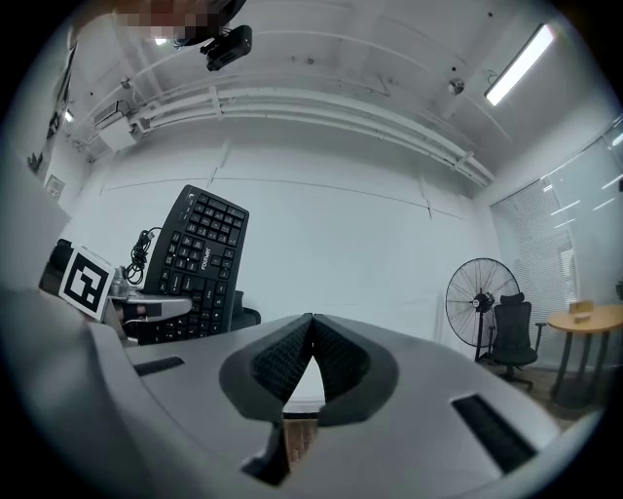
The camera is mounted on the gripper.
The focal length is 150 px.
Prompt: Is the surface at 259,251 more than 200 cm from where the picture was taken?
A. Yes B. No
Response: B

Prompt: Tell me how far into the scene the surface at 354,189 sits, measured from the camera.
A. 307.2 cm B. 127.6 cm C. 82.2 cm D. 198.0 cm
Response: B

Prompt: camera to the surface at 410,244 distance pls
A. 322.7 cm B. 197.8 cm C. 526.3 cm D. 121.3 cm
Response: D

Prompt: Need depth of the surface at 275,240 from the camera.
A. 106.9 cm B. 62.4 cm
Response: A

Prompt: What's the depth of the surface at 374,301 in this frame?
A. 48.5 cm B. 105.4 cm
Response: B

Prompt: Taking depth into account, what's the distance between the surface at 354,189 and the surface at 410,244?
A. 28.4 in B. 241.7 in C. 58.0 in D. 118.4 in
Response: A

